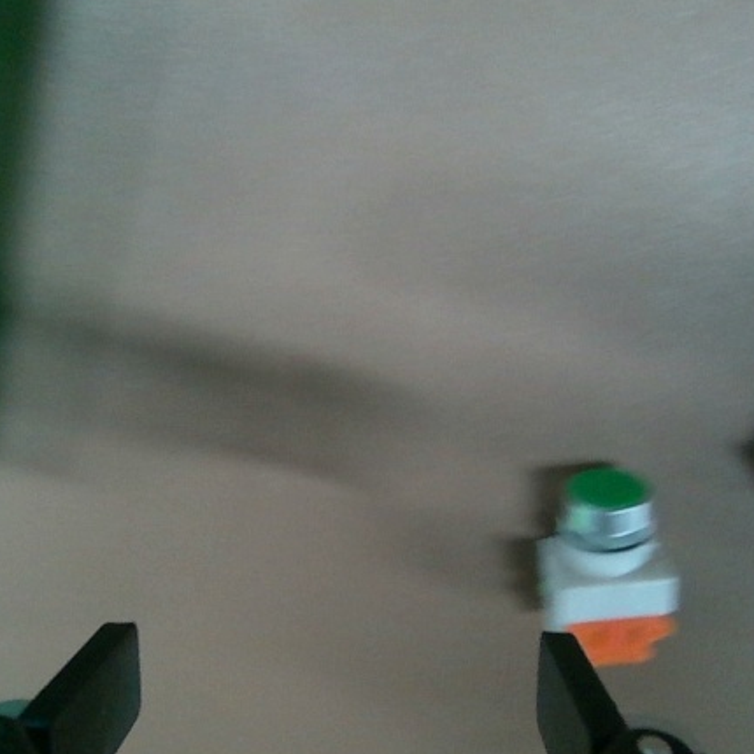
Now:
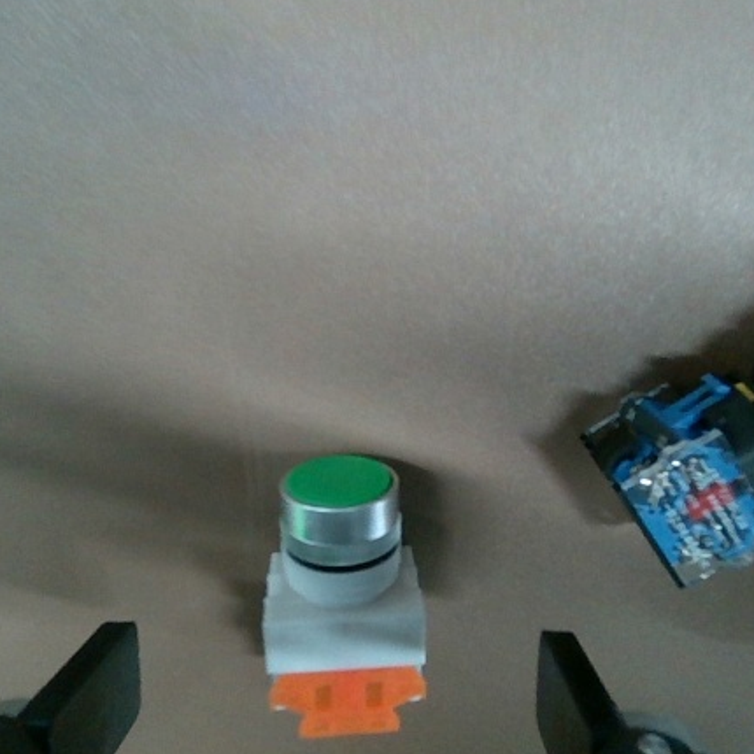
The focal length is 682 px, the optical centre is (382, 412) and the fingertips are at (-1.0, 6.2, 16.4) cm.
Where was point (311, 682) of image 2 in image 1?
[590, 628]
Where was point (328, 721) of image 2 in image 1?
[602, 654]
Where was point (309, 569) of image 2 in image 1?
[587, 550]
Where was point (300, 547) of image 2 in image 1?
[581, 535]
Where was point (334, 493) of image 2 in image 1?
[608, 500]
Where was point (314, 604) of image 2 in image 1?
[591, 574]
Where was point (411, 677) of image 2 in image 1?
[659, 623]
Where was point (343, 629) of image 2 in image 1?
[612, 592]
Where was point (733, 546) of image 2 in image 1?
out of view
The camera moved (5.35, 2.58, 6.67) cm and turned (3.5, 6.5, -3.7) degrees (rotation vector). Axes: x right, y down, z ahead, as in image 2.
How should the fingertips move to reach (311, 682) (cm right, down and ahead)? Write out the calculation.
Same point in image 1: (590, 628)
Lens distortion: small
With the camera's turn undone = (590, 628) rotated by (-3.5, -6.5, 3.7) degrees = (496, 679)
Shift in x = 496 - 311 = 185 px
Pixels from centre = 496 - 382 = 114 px
Depth = (focal length * move right - pixels from centre * move ahead) / shift = (682 * 5.35 - 114 * 6.67) / 185 = (3648.7 - 760.38) / 185 = 2888.32 / 185 = 15.6 cm
Right of the camera = (x - centre x) * depth / focal length = (311 - 382) * 15.6 / 682 = -1.6 cm
Down from the camera = (y - centre y) * depth / focal length = (682 - 412) * 15.6 / 682 = 6.2 cm
Offset = (right, down, depth) - fingertips = (-1.6, 6.2, 15.6) - (-1.0, 6.2, 16.4) = (-0.6, 0.0, -0.8) cm
Between the fingers? yes
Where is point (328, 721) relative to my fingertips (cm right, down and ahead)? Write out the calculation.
Same point in image 1: (602, 654)
Lens distortion: small
With the camera's turn undone = (602, 654) rotated by (-3.5, -6.5, 3.7) degrees = (506, 706)
Shift in x = 506 - 328 = 178 px
Pixels from centre = 506 - 382 = 124 px
Depth = (focal length * move right - pixels from centre * move ahead) / shift = (682 * 5.35 - 124 * 6.67) / 178 = (3648.7 - 827.08) / 178 = 2821.62 / 178 = 15.9 cm
Right of the camera = (x - centre x) * depth / focal length = (328 - 382) * 15.9 / 682 = -1.3 cm
Down from the camera = (y - centre y) * depth / focal length = (721 - 412) * 15.9 / 682 = 7.2 cm
Offset = (right, down, depth) - fingertips = (-1.3, 7.2, 15.9) - (-1.0, 6.2, 16.4) = (-0.3, 1.0, -0.5) cm
Between the fingers? yes
